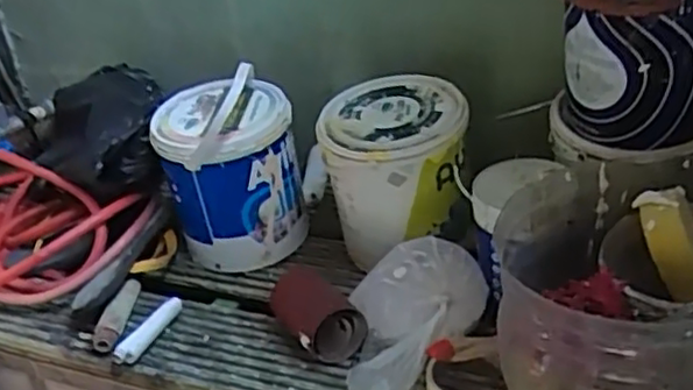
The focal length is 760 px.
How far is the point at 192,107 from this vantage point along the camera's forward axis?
929 millimetres

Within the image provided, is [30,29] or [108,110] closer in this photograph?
[108,110]

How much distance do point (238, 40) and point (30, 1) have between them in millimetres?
367

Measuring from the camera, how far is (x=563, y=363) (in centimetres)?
57.7

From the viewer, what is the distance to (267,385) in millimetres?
789

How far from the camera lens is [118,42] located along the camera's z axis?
1.145m

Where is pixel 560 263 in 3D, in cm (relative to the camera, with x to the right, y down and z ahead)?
(21.0, 6.8, 74.9)

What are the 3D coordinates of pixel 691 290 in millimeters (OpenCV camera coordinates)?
(275, 76, 613)

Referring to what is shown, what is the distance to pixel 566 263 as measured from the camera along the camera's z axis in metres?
0.753

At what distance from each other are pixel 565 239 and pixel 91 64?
79.7 centimetres

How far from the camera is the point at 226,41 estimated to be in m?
1.056

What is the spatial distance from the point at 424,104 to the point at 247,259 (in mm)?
304

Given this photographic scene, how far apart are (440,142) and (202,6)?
433mm

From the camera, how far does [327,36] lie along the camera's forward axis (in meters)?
0.996

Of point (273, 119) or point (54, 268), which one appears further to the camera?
point (54, 268)

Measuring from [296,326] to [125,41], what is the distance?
0.556 metres

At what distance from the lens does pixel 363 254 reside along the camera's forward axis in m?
0.922

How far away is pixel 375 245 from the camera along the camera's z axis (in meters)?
0.898

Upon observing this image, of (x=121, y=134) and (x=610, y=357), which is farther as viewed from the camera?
(x=121, y=134)

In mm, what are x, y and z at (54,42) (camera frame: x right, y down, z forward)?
(-460, -240, 1176)

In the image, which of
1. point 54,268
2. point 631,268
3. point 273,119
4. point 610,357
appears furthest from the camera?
point 54,268

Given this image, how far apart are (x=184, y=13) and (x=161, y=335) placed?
467mm

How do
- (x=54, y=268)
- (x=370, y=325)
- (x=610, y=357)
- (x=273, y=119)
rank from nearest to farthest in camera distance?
(x=610, y=357), (x=370, y=325), (x=273, y=119), (x=54, y=268)
